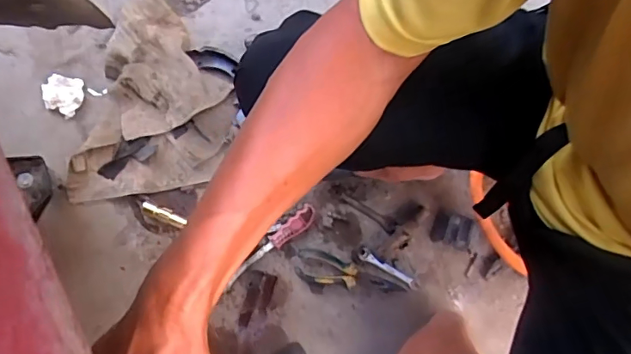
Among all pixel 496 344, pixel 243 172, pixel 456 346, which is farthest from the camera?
pixel 496 344

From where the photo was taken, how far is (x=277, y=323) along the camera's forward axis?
0.862m

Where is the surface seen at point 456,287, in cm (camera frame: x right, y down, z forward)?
(25.4, 20.0, 88.1)

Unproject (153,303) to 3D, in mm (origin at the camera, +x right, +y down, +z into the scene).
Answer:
(-102, 80, 306)

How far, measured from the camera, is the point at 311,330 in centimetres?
86.4

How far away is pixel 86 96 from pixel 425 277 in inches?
28.30

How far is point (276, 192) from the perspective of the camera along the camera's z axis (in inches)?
13.23

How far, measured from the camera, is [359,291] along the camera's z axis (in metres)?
0.868

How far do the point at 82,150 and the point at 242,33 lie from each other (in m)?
0.378

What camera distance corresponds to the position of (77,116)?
36.34 inches

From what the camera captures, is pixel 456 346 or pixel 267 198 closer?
pixel 267 198

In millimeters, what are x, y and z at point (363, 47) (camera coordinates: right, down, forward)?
(34, -92, 347)

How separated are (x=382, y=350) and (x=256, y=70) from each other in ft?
1.966

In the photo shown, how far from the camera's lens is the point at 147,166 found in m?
0.890

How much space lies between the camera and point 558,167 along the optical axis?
0.502 m

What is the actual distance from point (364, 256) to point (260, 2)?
1.826 ft

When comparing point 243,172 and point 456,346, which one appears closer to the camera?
point 243,172

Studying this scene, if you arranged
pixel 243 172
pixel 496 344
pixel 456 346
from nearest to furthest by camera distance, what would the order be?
pixel 243 172
pixel 456 346
pixel 496 344

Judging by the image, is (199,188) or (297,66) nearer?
(297,66)

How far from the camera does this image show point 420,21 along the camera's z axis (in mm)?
321

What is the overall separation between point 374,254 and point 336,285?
8.7 centimetres

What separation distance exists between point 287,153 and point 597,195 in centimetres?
33.2

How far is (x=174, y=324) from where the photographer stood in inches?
11.79
